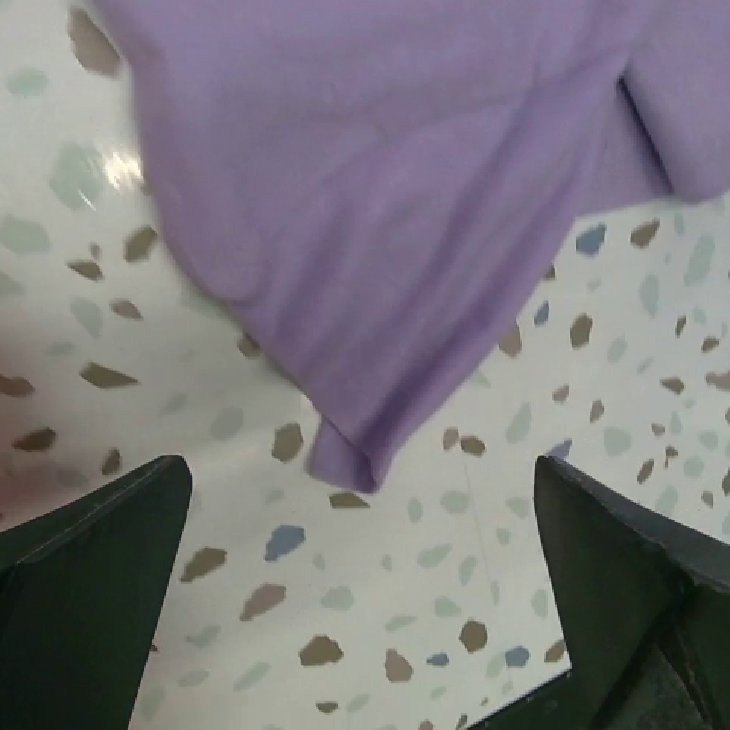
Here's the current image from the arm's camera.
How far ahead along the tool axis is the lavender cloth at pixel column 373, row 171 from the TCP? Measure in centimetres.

12.8 centimetres or so.

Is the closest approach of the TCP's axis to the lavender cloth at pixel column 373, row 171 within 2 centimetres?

yep

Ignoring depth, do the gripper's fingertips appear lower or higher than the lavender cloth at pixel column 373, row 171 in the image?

In the image, the gripper's fingertips appear lower than the lavender cloth at pixel column 373, row 171.

